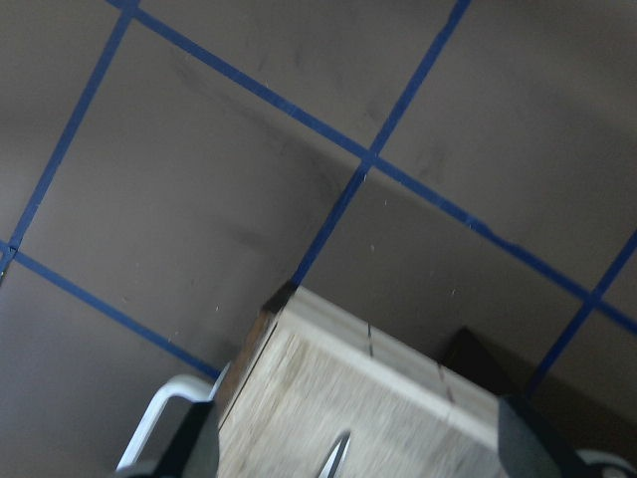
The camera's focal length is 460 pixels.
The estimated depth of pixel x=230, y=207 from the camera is 41.4 centimetres.
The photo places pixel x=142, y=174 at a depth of 41.1 centimetres.
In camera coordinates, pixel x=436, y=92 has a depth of 39.5 centimetres.
